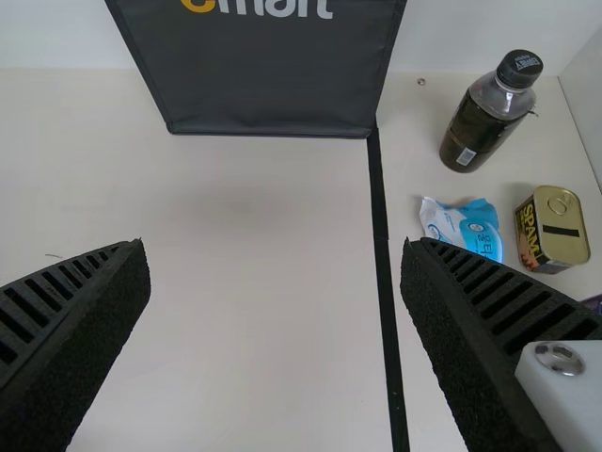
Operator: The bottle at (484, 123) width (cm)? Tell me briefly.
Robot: Maybe 7.5 cm.
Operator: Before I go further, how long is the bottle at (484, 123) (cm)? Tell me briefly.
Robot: Roughly 17.0 cm.
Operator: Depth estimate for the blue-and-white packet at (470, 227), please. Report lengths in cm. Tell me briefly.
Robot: Around 42.8 cm.
